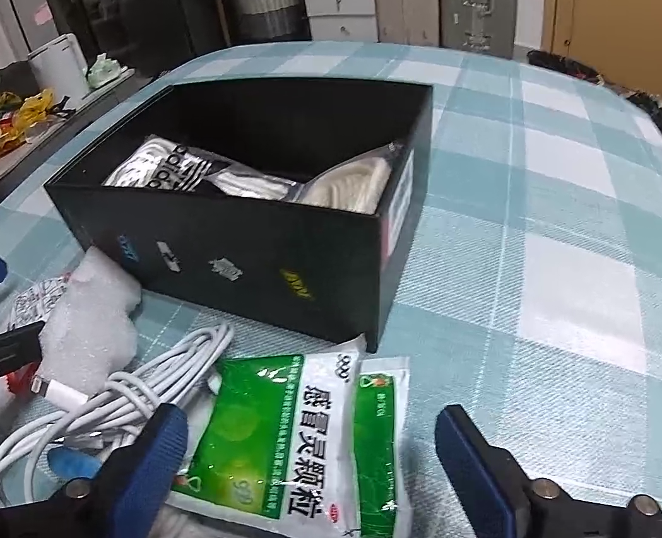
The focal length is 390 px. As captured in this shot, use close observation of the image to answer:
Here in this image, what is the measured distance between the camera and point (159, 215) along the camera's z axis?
0.145m

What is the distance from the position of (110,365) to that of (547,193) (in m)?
0.272

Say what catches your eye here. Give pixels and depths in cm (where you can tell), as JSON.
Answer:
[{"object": "coiled white cable", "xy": [129, 392]}, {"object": "green-and-white sachet", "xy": [312, 443], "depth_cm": 11.9}]

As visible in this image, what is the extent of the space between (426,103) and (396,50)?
0.382 m

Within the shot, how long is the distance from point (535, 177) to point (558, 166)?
3.5 cm

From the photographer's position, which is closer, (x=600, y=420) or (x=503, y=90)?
(x=600, y=420)

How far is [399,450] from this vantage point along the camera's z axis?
12.6 centimetres

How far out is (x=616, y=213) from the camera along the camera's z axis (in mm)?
218

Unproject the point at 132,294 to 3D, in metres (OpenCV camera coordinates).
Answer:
(-0.101, 0.011, 0.180)

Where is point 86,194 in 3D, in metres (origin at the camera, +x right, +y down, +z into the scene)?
(-0.112, -0.038, 0.152)

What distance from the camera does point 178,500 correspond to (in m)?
0.103

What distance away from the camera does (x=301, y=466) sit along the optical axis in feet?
0.370

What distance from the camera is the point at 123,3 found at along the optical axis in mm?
1759

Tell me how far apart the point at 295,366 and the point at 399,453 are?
5.0 centimetres

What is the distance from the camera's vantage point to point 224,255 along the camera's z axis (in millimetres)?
150

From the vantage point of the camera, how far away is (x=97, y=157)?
0.621 ft

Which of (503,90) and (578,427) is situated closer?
(578,427)

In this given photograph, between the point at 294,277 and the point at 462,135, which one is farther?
the point at 462,135
